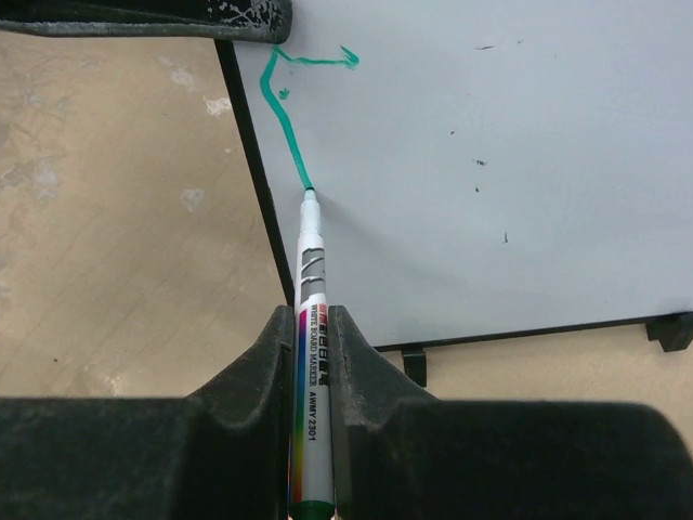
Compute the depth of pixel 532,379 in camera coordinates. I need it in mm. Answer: 304 mm
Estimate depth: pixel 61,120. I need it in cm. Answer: 33.0 cm
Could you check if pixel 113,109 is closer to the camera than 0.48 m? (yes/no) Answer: yes
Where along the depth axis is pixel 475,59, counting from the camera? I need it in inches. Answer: 6.6 in
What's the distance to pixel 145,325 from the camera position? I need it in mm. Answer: 308 mm
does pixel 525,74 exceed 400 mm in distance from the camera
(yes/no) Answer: no
